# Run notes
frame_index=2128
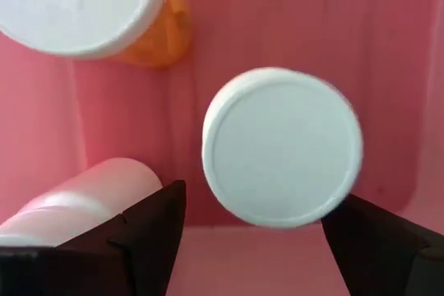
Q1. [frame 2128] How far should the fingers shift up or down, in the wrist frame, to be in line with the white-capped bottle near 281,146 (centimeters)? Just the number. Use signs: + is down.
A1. -3.6

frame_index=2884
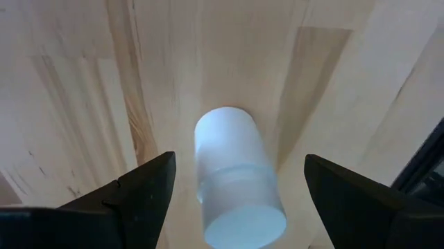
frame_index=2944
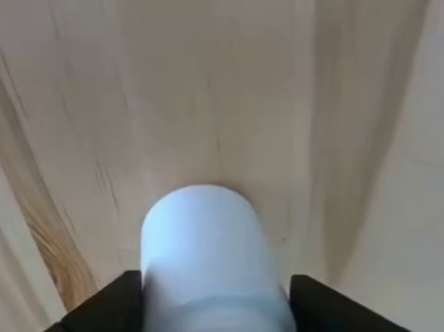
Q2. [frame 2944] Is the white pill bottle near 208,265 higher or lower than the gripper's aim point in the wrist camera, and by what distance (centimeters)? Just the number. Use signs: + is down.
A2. -1.2

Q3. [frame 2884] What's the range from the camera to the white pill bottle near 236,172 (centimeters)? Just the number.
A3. 10.4

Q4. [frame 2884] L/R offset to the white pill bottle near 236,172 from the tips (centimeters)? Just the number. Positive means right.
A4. -0.4

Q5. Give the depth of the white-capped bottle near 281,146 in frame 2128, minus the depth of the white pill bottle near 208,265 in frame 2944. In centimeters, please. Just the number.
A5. -4.1

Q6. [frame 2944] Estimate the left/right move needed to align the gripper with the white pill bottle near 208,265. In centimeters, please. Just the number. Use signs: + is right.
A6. -0.4

